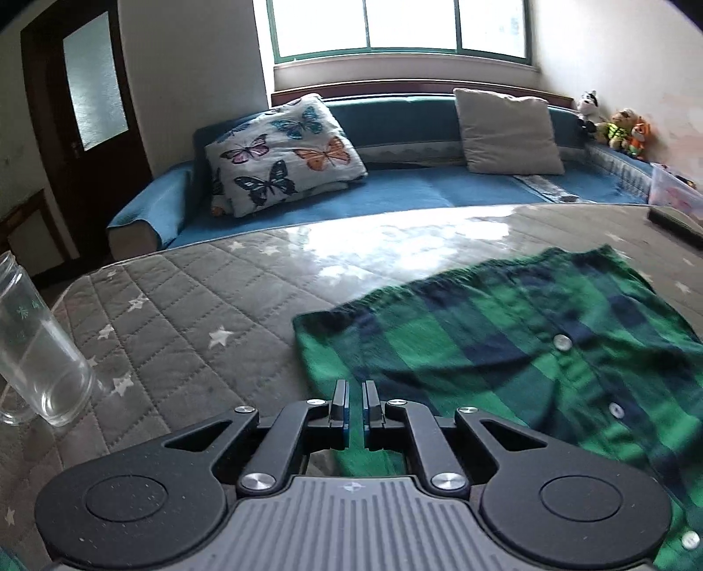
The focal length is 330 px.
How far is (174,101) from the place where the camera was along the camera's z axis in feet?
4.389

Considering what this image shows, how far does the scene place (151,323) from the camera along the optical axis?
0.917 feet

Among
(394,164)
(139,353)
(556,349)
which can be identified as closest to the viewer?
(556,349)

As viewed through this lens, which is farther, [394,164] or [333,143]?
[394,164]

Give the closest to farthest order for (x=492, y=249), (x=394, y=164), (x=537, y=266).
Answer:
(x=537, y=266) < (x=492, y=249) < (x=394, y=164)

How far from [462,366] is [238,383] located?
15.8cm

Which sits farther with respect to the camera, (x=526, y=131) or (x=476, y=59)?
(x=476, y=59)

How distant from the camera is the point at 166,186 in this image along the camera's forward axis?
117.0cm

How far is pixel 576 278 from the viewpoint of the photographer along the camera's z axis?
265 mm

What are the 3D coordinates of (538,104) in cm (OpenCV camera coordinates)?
(102.1, -112.0, 132.8)

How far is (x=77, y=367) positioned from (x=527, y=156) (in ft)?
6.254

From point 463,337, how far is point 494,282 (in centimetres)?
7.5

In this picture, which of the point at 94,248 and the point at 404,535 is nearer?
the point at 404,535

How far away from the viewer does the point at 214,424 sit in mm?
86

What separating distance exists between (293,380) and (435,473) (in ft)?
0.549

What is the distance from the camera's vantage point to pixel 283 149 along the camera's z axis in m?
1.260

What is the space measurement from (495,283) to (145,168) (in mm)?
2124

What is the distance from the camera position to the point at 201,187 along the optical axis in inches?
56.38

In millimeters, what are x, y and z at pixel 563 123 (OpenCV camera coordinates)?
(1274, -1118, 1438)

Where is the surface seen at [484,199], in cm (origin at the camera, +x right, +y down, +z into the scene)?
(55.6, -45.8, 125.1)

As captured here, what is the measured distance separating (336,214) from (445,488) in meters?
1.190

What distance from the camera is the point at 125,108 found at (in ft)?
4.172

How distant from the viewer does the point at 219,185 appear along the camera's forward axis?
128.7 centimetres
